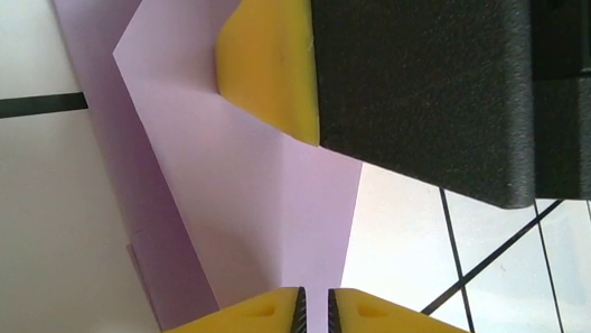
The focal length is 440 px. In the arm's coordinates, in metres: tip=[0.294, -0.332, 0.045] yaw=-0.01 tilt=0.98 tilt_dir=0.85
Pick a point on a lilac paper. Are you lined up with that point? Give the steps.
Lilac paper: at (264, 199)
Going straight down, the gripper lands at: (222, 294)
Offset right in the picture ≈ 0.013 m
Offset up in the picture ≈ 0.027 m
Picture right, in the arm's axes = (cos(yaw), sin(yaw)) = (cos(-0.01), sin(-0.01)) = (1.000, -0.010)
Picture up, in the arm's axes = (-sin(yaw), cos(yaw)) = (0.010, 1.000)
Move = offset right * picture right + offset up * picture up = 0.013 * (1.000, -0.010) + 0.027 * (0.010, 1.000) = (0.013, 0.027) m
Target = tip + move = (0.294, -0.332) + (0.013, 0.027) = (0.307, -0.305) m
Length of the move = sqrt(0.013^2 + 0.027^2) = 0.030 m
Lined up (within 0.02 m)? 0.030 >= 0.02, so no
